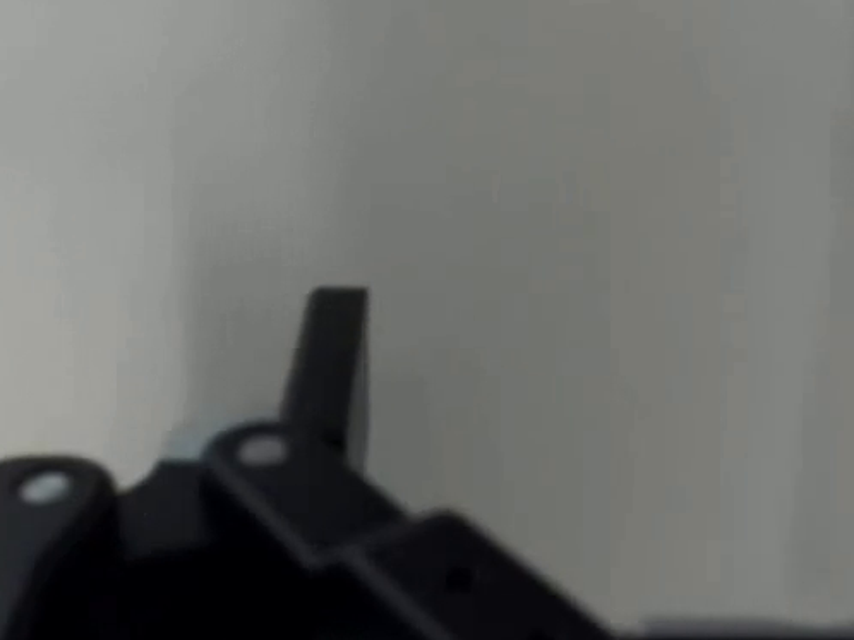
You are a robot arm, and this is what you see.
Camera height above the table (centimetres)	20.1
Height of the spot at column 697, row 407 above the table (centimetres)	0.0
